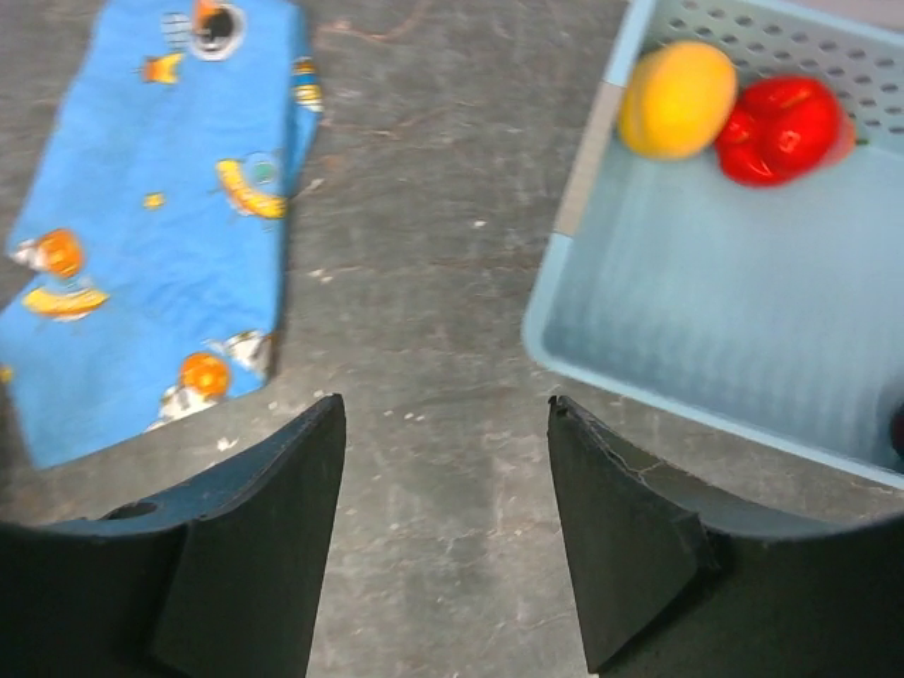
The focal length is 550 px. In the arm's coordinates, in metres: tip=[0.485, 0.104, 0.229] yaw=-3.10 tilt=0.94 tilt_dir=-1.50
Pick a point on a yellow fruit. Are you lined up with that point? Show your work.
Yellow fruit: pixel (682, 88)
Where the gripper would land if lowered vertically: (459, 384)
Error right in the image ≈ 0.121 m
Error up in the image ≈ 0.157 m
Image right, in the arm's axes = (cos(yaw), sin(yaw)) = (cos(-3.10), sin(-3.10)) = (-0.999, -0.042)
Image up, in the arm's axes = (-sin(yaw), cos(yaw)) = (0.042, -0.999)
Move = error right · image right + error up · image up = 0.121 · (-0.999, -0.042) + 0.157 · (0.042, -0.999) = (-0.114, -0.162) m
New position = tip + move = (0.485, 0.104) + (-0.114, -0.162) = (0.371, -0.058) m
Distance to move = √((-0.114)² + (-0.162)²) = 0.198 m
Lined up (within 0.02 m)? 0.198 ≥ 0.02, so no
